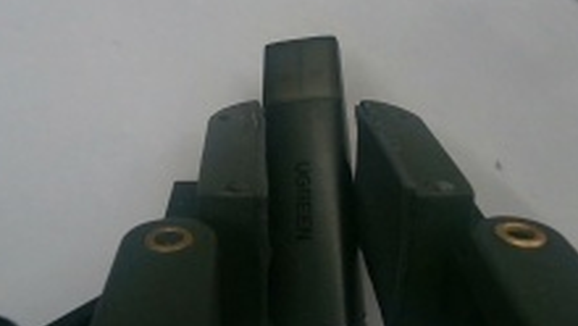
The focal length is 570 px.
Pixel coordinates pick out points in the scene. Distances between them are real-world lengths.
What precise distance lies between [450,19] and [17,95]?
11.1cm

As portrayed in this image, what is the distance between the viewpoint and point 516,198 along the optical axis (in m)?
0.121

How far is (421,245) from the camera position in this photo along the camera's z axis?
0.266 feet

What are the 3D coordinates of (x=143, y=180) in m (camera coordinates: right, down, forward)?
(-0.034, 0.004, 0.130)

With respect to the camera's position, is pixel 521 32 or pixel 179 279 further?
pixel 521 32

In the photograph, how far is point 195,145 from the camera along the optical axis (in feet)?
0.435

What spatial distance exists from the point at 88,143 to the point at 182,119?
0.077 feet

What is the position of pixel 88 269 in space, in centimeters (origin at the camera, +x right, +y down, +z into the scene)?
(-4.4, 2.3, 12.2)

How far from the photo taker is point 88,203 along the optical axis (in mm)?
128

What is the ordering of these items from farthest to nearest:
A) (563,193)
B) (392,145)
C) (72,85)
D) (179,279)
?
1. (72,85)
2. (563,193)
3. (392,145)
4. (179,279)

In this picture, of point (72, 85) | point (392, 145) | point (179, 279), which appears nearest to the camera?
point (179, 279)

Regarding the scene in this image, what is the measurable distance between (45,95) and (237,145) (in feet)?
0.240

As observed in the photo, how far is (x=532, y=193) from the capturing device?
0.397ft

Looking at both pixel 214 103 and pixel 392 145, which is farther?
pixel 214 103

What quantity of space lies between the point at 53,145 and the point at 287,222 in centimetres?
6.8

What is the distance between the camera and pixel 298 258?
98 millimetres

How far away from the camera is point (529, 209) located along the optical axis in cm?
12.0

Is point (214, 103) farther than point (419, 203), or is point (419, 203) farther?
point (214, 103)

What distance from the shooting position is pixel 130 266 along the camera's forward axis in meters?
0.069

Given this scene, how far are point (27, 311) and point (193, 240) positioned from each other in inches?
2.54

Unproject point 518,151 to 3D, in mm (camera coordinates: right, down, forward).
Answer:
(50, -3, 125)

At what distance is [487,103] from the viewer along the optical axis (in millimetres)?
131
